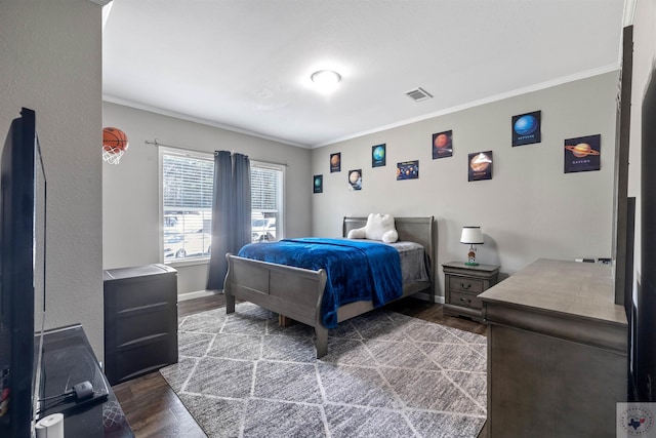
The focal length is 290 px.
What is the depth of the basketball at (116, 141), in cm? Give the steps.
Edge pixels: (102, 141), (128, 141)
Real span ≈ 23.6 cm
Apparent span = 128 - 102 = 26 px
Distance = focal length × real span / apparent span = 290 × 23.6 / 26 = 263.2 cm
